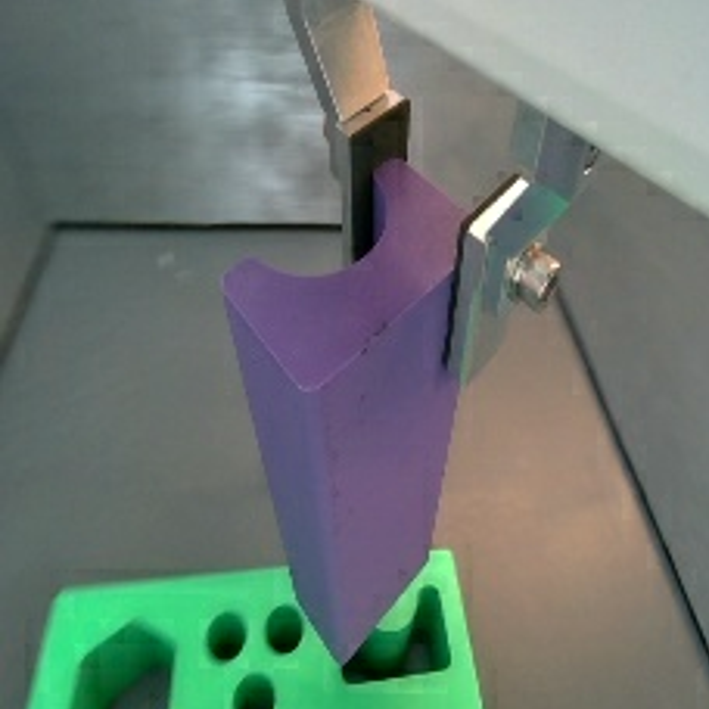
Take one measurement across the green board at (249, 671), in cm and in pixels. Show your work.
Real size ≈ 22.8 cm
Endpoints: (38, 671), (474, 671)
Apparent size = 474 - 38 = 436 px
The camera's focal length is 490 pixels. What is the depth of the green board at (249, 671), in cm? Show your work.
Depth = focal length × real size / apparent size = 490 × 22.8 / 436 = 25.6 cm
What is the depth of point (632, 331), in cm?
45.9
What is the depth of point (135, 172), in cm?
51.5
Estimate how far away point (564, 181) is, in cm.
9.8
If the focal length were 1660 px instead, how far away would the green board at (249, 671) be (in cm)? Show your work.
Depth = focal length × real size / apparent size = 1660 × 22.8 / 436 = 86.8 cm
